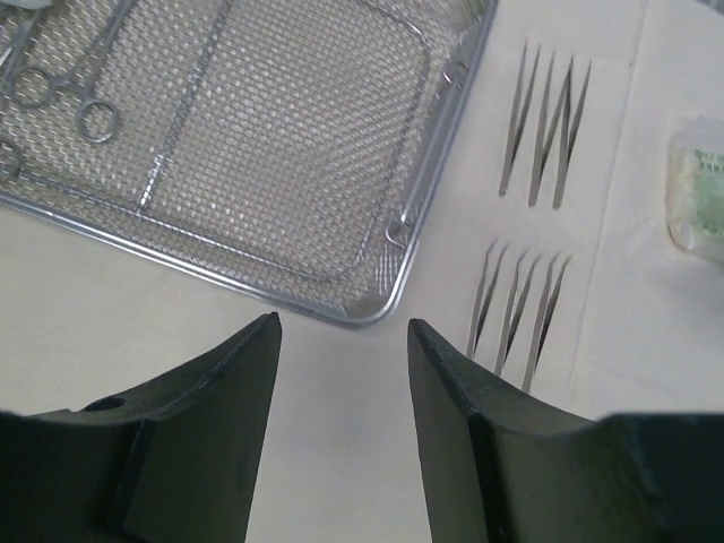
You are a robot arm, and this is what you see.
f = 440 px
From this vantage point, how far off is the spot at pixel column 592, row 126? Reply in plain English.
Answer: The spot at pixel column 592, row 126 has a depth from the camera of 37.3 cm.
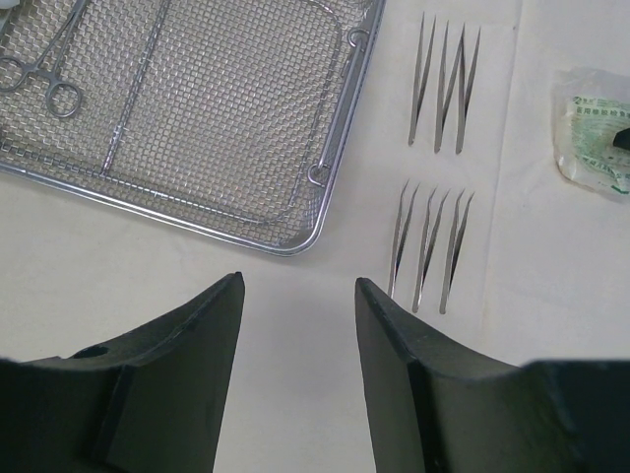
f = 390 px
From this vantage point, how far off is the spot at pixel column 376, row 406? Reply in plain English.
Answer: The spot at pixel column 376, row 406 has a depth from the camera of 10.3 cm.
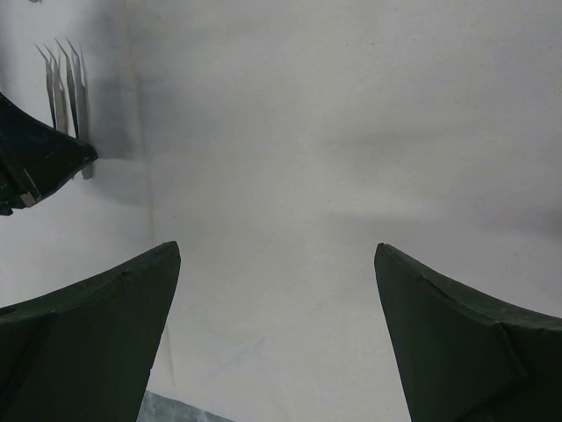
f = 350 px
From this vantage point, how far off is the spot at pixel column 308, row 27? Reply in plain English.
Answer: The spot at pixel column 308, row 27 has a depth from the camera of 21.4 cm.
